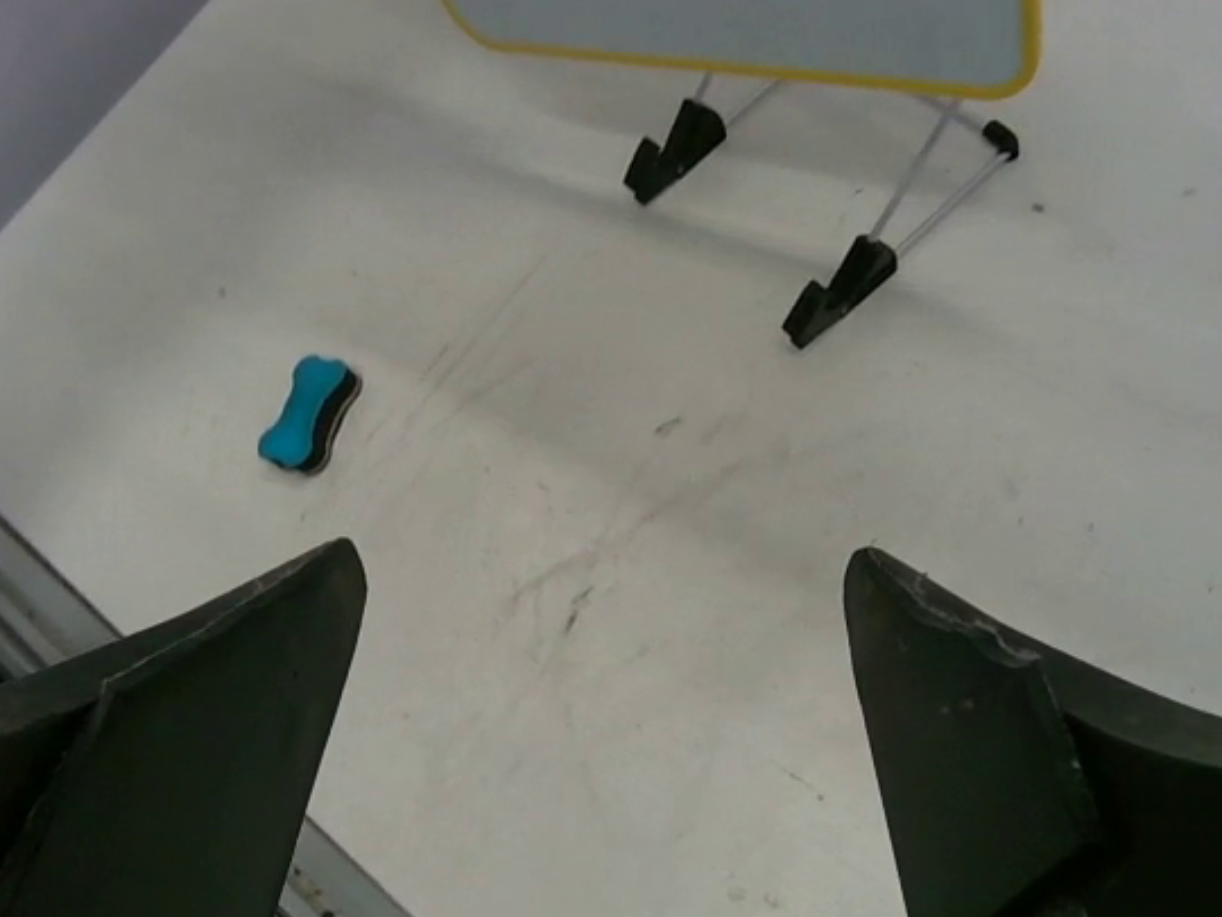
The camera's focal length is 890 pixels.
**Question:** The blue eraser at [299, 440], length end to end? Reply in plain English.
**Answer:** My estimate is 0.072 meters.

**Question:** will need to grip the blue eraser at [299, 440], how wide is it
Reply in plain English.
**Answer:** About 0.035 meters across.

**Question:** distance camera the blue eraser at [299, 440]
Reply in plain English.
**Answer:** Roughly 0.528 meters from the viewpoint.

